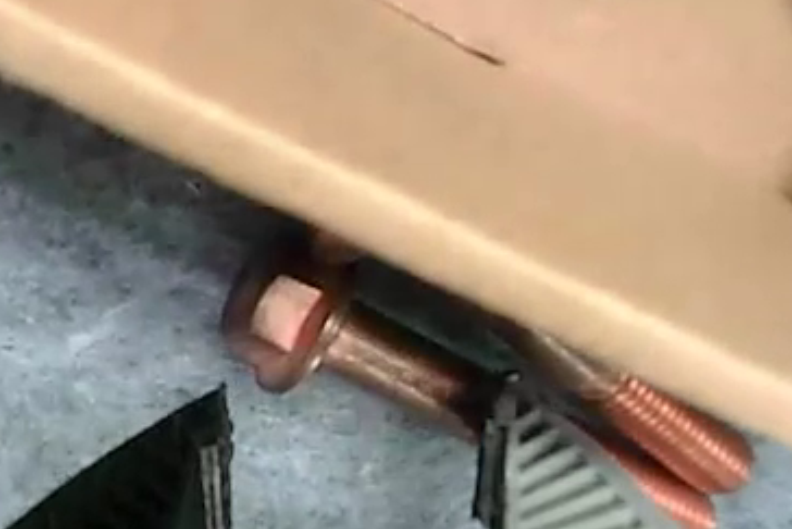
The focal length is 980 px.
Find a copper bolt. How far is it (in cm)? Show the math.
Location: (703, 451)
Endpoints: (547, 369), (747, 476)
Apparent size = √((747 − 547)² + (476 − 369)²) = 227 px
Actual size ≈ 2.7 cm
Distance from the camera = focal length × actual size ÷ apparent size = 980 × 2.7 ÷ 227 = 11.7 cm
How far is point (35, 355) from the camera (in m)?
0.118
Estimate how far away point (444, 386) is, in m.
0.111
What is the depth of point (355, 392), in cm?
11.5
